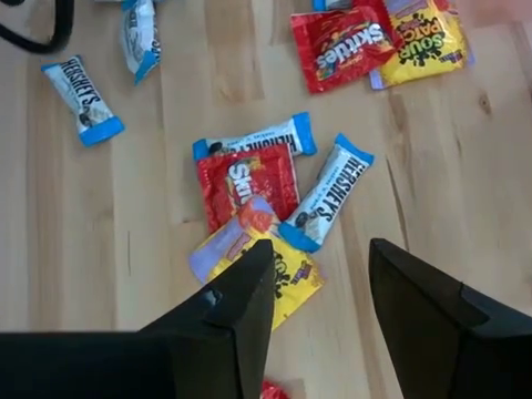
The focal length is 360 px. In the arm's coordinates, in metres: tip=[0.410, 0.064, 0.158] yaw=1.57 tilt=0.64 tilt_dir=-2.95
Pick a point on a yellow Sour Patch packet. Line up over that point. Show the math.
Yellow Sour Patch packet: at (432, 54)
Where the gripper would land: (341, 280)
Offset right in the image ~ 0.076 m
Offset up in the image ~ 0.169 m
Image right, in the arm's axes = (cos(yaw), sin(yaw)) = (cos(1.57), sin(1.57)) = (0.001, 1.000)
Image up, in the arm's axes = (-sin(yaw), cos(yaw)) = (-1.000, 0.001)
Move = offset right * image right + offset up * image up = 0.076 * (0.001, 1.000) + 0.169 * (-1.000, 0.001) = (-0.169, 0.076) m
Target = tip + move = (0.410, 0.064) + (-0.169, 0.076) = (0.241, 0.140) m
Distance to move = sqrt((-0.169)**2 + 0.076**2) = 0.185 m
Lined up before the move (within 0.02 m)? 0.185 >= 0.02, so no
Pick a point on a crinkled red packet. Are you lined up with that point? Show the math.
Crinkled red packet: at (243, 175)
Where the gripper would land: (341, 280)
Offset right in the image ~ -0.070 m
Offset up in the image ~ 0.076 m
Image right, in the arm's axes = (cos(yaw), sin(yaw)) = (cos(1.57), sin(1.57)) = (0.001, 1.000)
Image up, in the arm's axes = (-sin(yaw), cos(yaw)) = (-1.000, 0.001)
Move = offset right * image right + offset up * image up = -0.070 * (0.001, 1.000) + 0.076 * (-1.000, 0.001) = (-0.076, -0.070) m
Target = tip + move = (0.410, 0.064) + (-0.076, -0.070) = (0.334, -0.006) m
Distance to move = sqrt((-0.076)**2 + (-0.070)**2) = 0.103 m
Lined up (within 0.02 m)? 0.103 >= 0.02, so no
